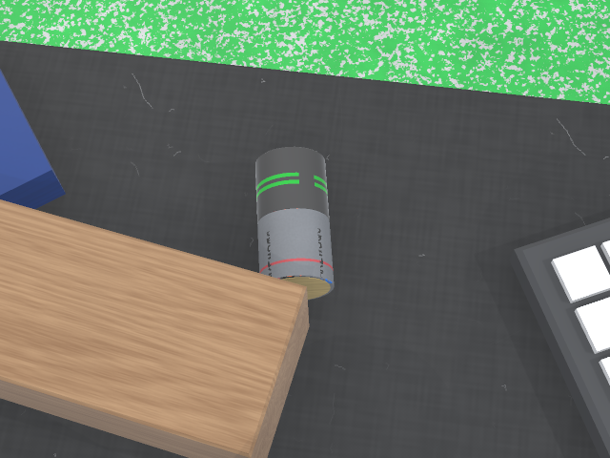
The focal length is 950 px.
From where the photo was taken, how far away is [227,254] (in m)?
0.35

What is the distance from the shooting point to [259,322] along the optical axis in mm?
295

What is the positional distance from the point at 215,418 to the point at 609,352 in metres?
0.14

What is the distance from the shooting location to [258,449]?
0.29m

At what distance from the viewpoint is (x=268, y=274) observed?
12.76 inches

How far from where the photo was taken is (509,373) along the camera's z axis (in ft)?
1.08

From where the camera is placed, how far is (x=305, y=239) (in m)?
0.33

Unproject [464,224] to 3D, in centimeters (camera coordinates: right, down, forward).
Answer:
(6.0, -0.2, 35.4)

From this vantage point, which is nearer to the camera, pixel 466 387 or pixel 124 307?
pixel 124 307

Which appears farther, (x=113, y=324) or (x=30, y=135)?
(x=30, y=135)

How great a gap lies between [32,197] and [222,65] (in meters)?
0.09

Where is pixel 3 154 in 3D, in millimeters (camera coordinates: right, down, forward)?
(-111, -27, 347)

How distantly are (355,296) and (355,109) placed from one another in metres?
0.08

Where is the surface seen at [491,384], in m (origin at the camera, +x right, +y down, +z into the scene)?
(0.065, 0.054, 0.329)

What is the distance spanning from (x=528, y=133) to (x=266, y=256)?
0.12 m

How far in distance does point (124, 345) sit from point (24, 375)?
0.103ft

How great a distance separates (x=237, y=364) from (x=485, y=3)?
0.99m

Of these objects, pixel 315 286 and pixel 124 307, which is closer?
pixel 124 307

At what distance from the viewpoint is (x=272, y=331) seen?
294 millimetres

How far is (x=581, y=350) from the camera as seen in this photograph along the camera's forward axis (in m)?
0.32

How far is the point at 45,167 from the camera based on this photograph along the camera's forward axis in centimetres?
34.5
